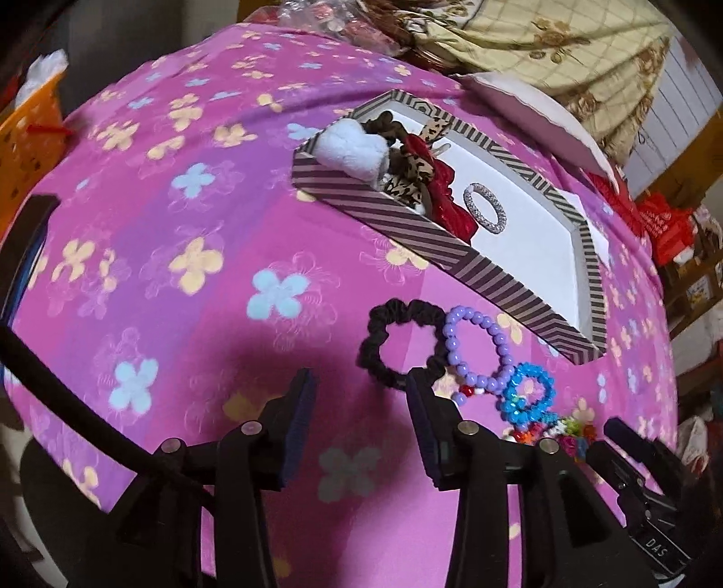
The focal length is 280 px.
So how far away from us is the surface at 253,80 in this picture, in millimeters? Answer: 283 millimeters
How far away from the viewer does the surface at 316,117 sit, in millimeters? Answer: 263 millimeters
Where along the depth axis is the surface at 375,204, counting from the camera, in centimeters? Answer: 18.8 centimeters
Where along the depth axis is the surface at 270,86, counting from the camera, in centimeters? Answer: 28.2 centimeters
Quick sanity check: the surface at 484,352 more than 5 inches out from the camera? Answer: yep
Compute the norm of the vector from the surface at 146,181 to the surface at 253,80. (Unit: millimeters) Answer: 247 millimeters
